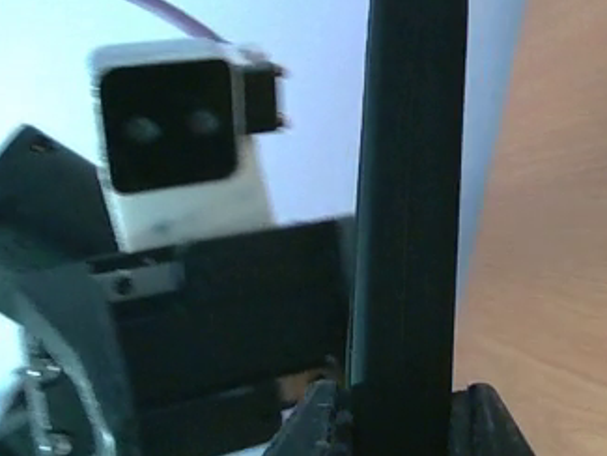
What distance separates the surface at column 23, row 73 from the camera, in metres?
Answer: 0.751 m.
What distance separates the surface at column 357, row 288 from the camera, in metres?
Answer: 0.084 m.
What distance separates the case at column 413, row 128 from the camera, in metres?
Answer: 0.084 m.
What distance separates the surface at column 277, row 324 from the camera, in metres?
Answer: 0.236 m.
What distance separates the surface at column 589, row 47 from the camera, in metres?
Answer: 0.524 m.
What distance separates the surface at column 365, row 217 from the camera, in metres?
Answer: 0.084 m.
